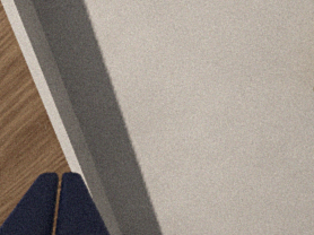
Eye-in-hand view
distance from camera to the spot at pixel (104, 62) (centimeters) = 22.8
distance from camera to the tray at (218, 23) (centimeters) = 22.2
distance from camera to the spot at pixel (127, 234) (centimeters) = 28.8
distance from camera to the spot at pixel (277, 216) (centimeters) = 28.9
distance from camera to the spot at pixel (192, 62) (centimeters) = 23.2
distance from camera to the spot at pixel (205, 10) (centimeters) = 21.9
